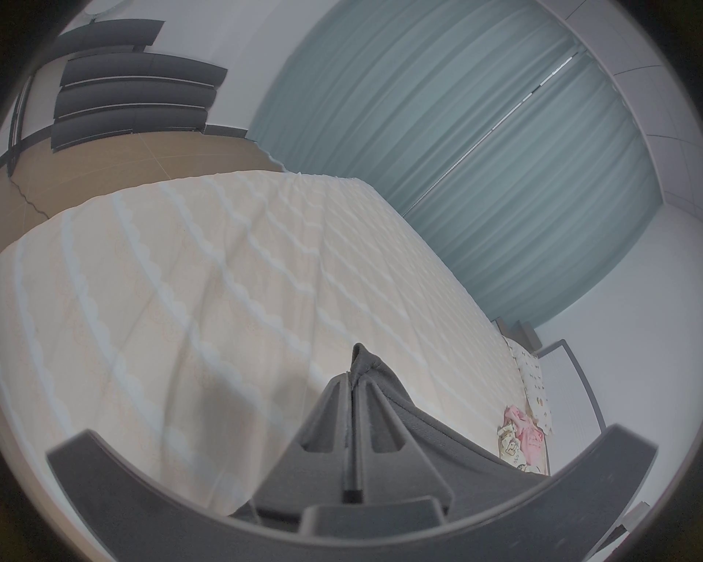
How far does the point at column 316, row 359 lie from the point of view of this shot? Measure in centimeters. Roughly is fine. Around 22 cm.
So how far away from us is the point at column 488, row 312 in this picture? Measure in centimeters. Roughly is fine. About 154 cm.
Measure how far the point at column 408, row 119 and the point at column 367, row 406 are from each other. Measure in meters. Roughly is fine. The distance is about 1.65 m.
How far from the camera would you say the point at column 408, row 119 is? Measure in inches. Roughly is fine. 43 in.
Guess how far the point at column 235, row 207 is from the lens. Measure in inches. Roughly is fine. That's 11 in.
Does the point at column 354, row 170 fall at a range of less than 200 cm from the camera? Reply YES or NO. YES.
